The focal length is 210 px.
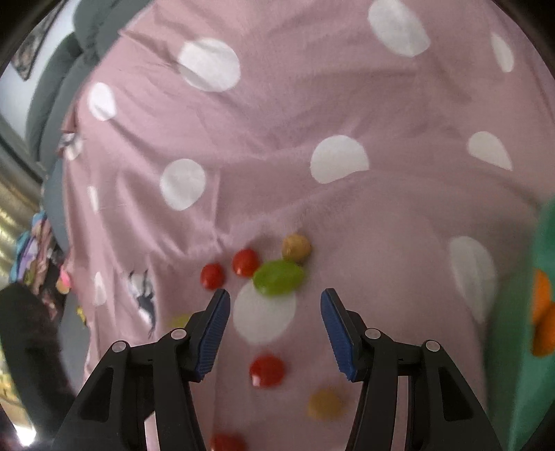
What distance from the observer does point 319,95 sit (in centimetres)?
17.9

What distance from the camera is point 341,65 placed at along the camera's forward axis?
149 millimetres

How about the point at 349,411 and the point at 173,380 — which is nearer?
the point at 173,380

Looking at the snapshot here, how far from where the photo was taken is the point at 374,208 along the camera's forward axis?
6.55 inches

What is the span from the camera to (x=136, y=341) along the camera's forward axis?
241mm

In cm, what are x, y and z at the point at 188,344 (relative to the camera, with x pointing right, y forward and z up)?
(-3.5, 7.3, -4.3)

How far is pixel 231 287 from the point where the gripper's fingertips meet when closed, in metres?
0.107

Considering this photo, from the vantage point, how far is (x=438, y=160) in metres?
0.175

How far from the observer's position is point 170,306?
21.5 centimetres

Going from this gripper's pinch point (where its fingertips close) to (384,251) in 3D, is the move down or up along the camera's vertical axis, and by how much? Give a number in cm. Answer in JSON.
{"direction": "up", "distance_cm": 2.5}

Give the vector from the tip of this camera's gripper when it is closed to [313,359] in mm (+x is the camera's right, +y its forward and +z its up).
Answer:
(29, 20, -61)

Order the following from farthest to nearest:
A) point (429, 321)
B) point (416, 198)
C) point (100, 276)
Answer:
point (100, 276) → point (416, 198) → point (429, 321)

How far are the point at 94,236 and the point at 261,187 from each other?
1.163ft

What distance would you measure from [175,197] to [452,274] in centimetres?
30.2

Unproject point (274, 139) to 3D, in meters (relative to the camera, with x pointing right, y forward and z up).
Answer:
(-0.002, 0.226, 0.112)

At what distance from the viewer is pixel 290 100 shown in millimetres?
186

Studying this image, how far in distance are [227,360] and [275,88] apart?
0.273m

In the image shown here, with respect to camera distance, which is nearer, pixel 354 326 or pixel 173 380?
pixel 173 380

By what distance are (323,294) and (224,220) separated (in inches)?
6.05

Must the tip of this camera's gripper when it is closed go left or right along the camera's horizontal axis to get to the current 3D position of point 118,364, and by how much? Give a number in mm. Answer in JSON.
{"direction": "left", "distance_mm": 58}

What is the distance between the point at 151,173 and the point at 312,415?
32.8cm

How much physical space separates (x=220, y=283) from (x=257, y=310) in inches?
2.17

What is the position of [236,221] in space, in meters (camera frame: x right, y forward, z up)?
(-0.042, 0.222, 0.016)

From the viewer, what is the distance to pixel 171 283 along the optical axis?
234 millimetres

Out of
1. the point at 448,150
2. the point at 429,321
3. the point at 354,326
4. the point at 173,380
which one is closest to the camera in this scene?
the point at 173,380

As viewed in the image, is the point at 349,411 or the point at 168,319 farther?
the point at 168,319

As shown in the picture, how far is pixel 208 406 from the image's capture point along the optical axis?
0.156 m
